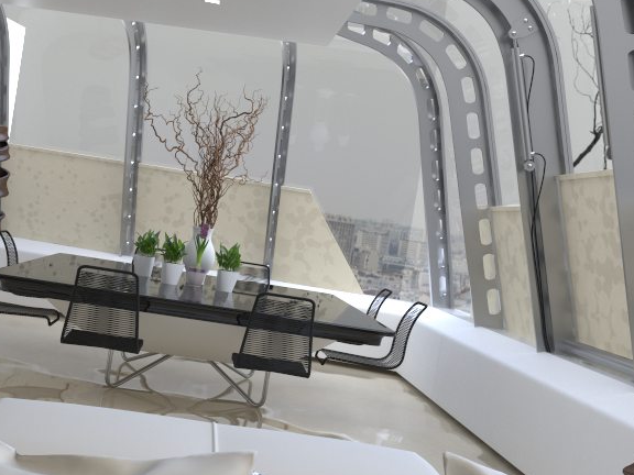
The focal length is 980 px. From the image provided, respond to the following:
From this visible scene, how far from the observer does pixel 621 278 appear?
5.75 meters

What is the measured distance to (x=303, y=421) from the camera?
6.63m

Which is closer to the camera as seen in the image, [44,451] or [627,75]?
[44,451]

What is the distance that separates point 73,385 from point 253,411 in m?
1.24

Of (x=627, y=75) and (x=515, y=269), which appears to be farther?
(x=515, y=269)

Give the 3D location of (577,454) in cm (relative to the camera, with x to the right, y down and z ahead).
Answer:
(137, 115, 512)

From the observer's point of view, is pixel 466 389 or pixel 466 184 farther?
pixel 466 184

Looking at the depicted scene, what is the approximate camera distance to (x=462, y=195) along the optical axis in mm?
8145

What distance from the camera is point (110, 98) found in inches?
402

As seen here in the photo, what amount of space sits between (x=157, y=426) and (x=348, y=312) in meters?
5.08

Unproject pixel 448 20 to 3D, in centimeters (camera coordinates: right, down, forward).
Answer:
(106, -175, 794)

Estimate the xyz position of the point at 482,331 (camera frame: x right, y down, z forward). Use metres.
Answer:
(1.34, 0.76, 7.91)

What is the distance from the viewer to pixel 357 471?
72.1 inches

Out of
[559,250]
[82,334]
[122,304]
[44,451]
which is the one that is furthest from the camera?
[559,250]

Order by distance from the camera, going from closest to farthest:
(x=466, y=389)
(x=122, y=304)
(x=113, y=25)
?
1. (x=122, y=304)
2. (x=466, y=389)
3. (x=113, y=25)

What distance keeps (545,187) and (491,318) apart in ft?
6.35

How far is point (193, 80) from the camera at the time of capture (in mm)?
10021

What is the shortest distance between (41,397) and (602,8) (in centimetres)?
399

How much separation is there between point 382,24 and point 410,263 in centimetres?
295

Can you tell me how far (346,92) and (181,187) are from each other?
201 cm

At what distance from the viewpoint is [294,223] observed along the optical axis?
33.4 ft

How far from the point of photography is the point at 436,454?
246 inches

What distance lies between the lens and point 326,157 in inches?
394
